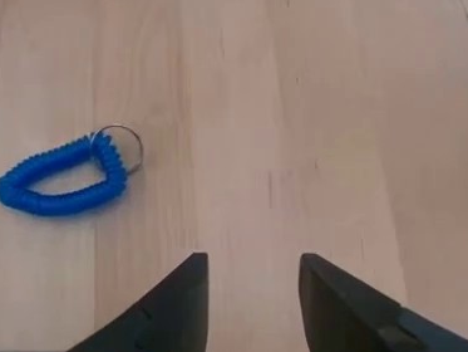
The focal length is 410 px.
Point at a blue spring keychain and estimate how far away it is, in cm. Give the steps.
Location: (93, 146)
Opposite edges: (5, 205), (144, 150)
Span in pixels = sqrt((144 - 5)**2 + (205 - 150)**2) = 149 px
Real span ~ 6.6 cm
Distance = focal length * real span / span in pixels = 410 * 6.6 / 149 = 18.2 cm
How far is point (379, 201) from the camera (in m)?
0.198
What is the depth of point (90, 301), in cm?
17.6
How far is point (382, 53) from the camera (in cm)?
22.0
